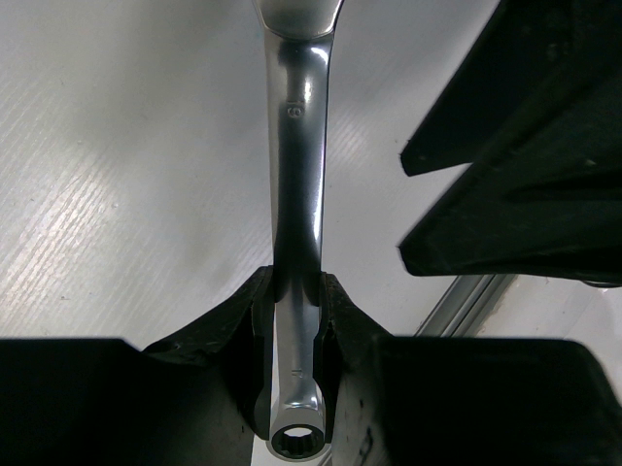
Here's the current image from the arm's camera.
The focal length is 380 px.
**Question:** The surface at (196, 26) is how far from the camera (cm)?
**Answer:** 20.7 centimeters.

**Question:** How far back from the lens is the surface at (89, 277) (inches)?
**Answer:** 8.8 inches.

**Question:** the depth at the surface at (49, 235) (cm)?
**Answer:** 20.9 centimeters.

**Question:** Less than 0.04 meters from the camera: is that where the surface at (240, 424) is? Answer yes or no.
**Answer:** No.

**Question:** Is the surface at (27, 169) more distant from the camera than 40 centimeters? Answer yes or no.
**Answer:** No.

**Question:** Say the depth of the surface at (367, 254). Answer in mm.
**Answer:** 299 millimeters.

